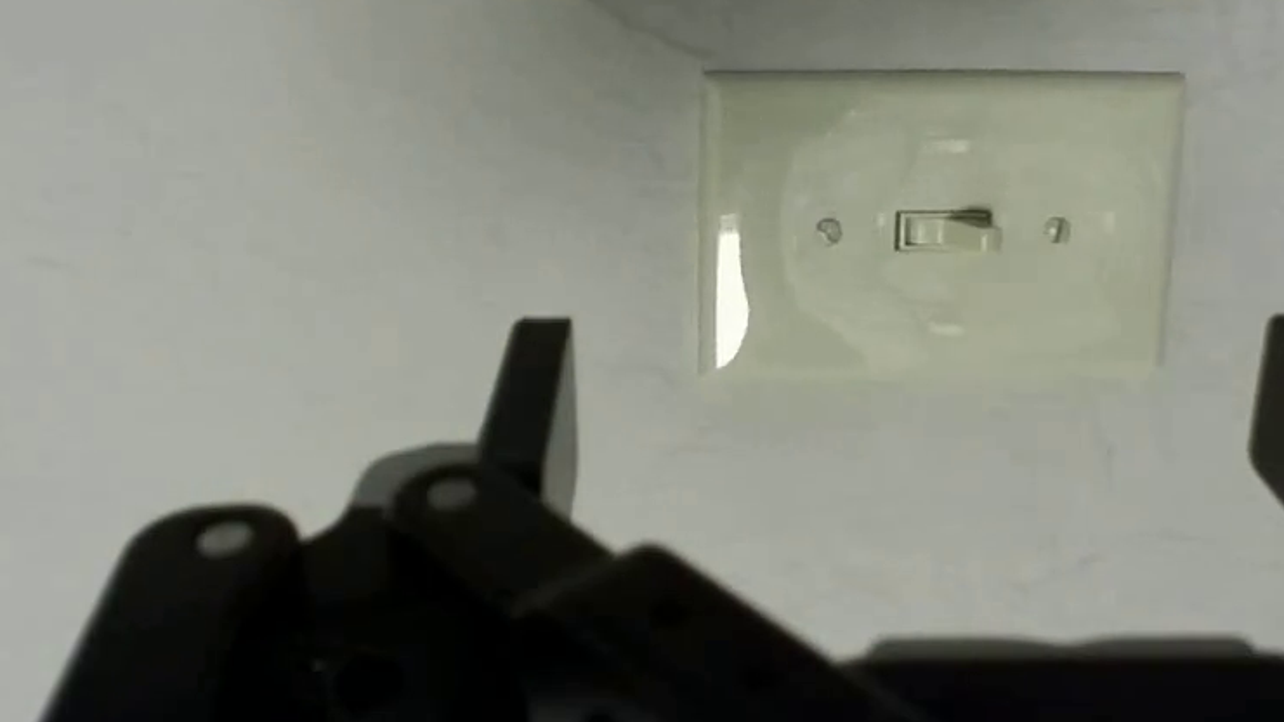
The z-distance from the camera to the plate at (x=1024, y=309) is 333 mm.
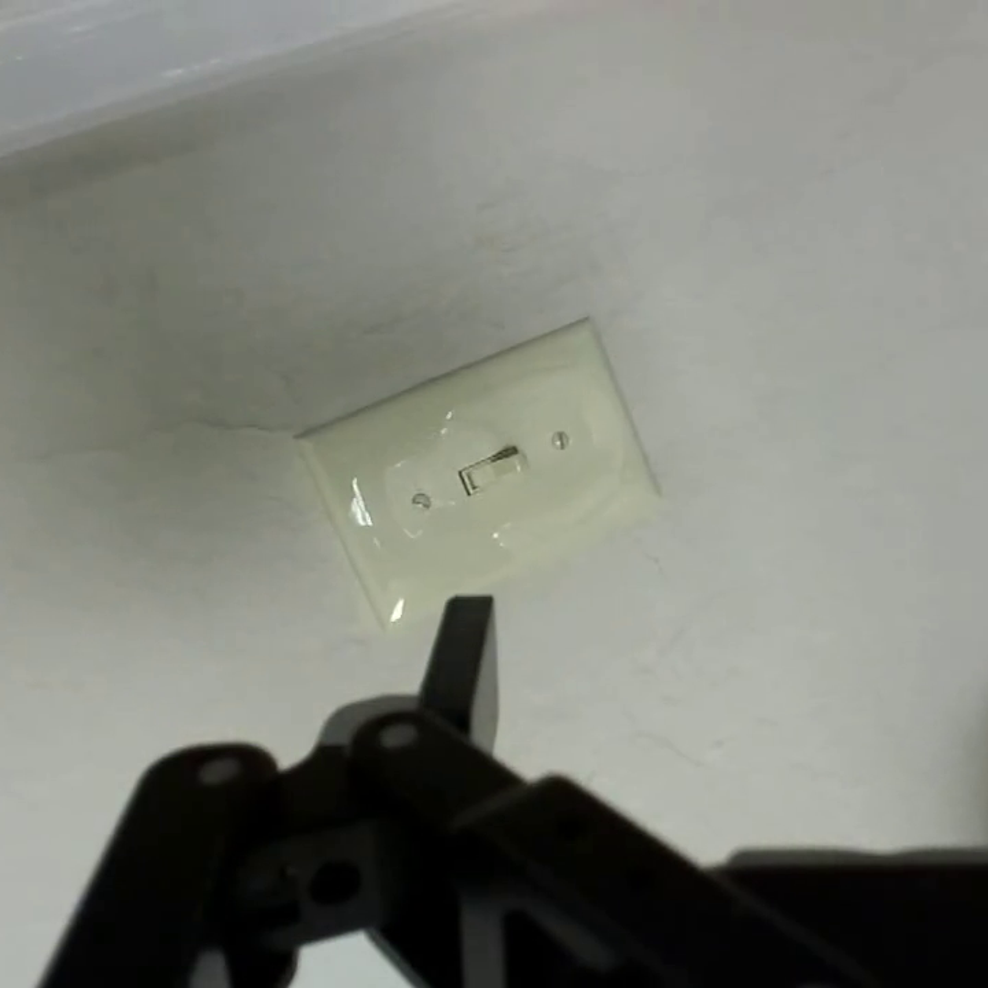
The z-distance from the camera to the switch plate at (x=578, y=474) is 401 mm.
